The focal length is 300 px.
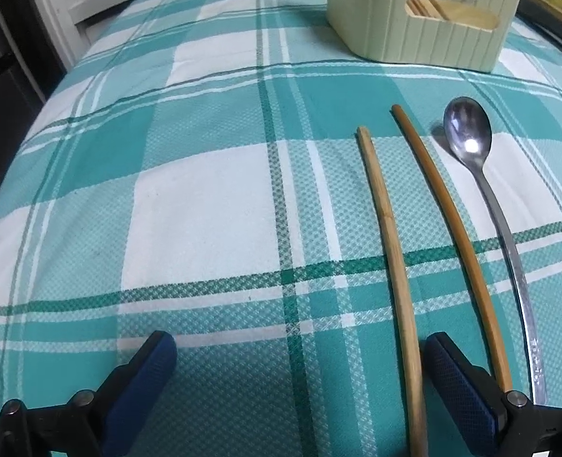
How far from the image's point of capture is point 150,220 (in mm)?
143

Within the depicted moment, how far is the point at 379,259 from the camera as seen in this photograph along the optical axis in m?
0.12

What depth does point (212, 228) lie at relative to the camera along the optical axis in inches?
5.42

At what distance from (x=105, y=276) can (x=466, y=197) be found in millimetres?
191

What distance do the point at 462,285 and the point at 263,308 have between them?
88 millimetres

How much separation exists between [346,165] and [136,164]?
0.12 m

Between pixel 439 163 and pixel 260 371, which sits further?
pixel 439 163

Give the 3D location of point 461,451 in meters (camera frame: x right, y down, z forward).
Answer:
(0.070, 0.087, 0.076)

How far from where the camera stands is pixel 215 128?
17.5 cm

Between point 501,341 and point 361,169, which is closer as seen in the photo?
point 501,341

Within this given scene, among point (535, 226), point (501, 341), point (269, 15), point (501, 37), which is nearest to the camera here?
point (501, 341)

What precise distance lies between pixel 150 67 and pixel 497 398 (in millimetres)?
329

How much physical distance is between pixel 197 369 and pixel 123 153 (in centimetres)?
14.4

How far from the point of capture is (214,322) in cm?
11.5

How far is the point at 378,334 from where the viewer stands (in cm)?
10.7

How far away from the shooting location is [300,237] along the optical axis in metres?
0.13

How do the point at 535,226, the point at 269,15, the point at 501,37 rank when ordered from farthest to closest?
the point at 269,15
the point at 501,37
the point at 535,226

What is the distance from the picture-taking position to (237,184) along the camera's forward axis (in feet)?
0.49

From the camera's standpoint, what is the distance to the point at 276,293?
0.12 meters

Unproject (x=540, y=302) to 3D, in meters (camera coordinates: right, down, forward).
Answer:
(0.127, 0.034, 0.102)

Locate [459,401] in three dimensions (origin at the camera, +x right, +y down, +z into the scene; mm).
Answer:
(56, 54, 70)

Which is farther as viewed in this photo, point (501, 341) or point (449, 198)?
point (449, 198)

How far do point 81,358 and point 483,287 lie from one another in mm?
188
